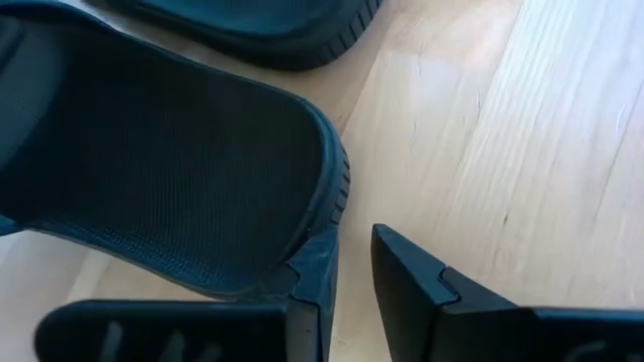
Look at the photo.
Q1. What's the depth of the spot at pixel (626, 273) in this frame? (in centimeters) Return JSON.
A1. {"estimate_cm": 10.4}

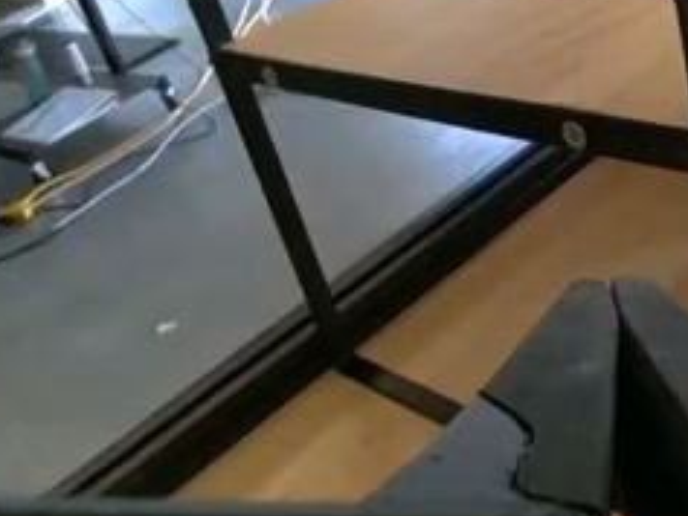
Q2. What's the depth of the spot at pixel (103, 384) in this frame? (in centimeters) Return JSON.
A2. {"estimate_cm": 212.4}

